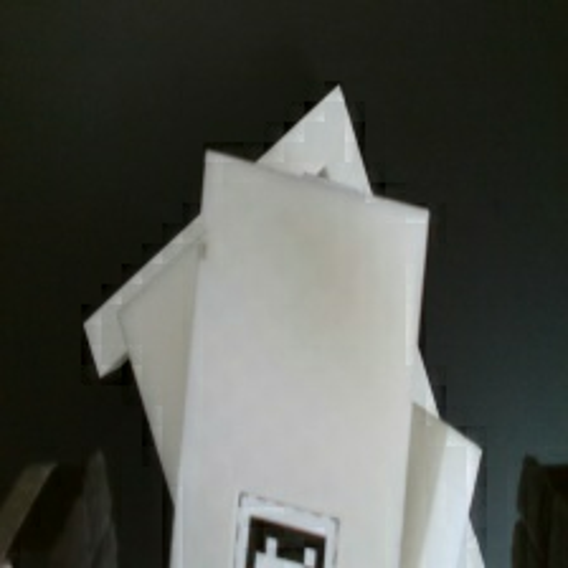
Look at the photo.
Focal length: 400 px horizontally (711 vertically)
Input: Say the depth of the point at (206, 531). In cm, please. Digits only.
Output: 10.1
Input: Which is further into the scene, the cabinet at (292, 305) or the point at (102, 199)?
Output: point at (102, 199)
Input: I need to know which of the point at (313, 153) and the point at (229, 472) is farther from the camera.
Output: point at (313, 153)
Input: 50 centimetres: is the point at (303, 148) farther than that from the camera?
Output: nope
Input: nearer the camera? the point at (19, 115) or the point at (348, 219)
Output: point at (348, 219)
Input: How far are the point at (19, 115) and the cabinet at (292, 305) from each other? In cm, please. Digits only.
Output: 25.0
